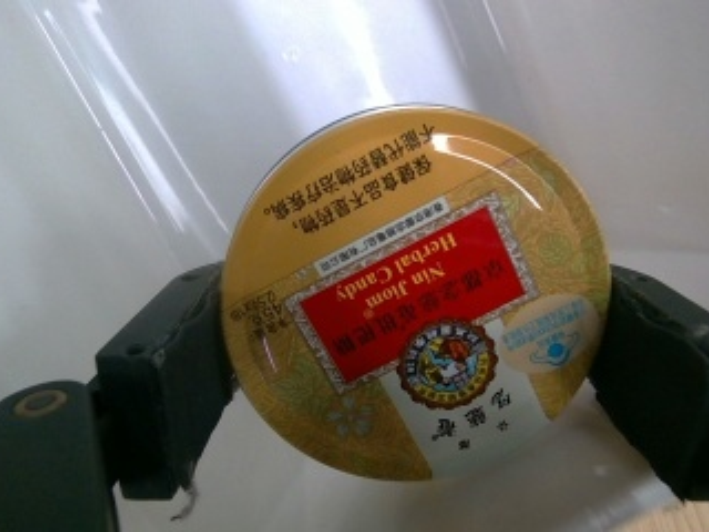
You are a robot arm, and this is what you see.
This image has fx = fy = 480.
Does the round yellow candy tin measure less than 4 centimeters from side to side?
no
